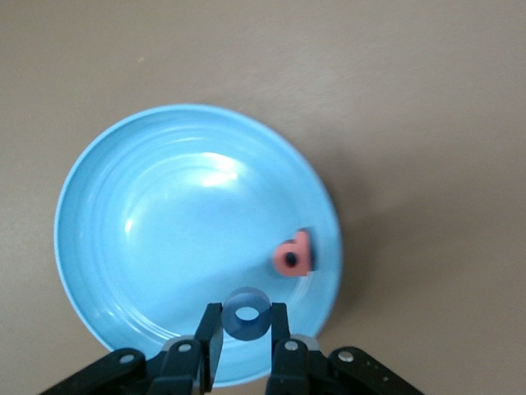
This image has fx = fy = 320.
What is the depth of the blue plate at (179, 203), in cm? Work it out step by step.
Real size ≈ 19.1 cm
Opposite edges: (55, 245), (332, 208)
Size in pixels = √((332 − 55)² + (245 − 208)²) = 279 px
Distance = focal length × real size ÷ size in pixels = 320 × 19.1 ÷ 279 = 21.9 cm
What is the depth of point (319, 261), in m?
0.21
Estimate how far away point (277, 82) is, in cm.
21.1
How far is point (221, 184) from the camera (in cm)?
22.2
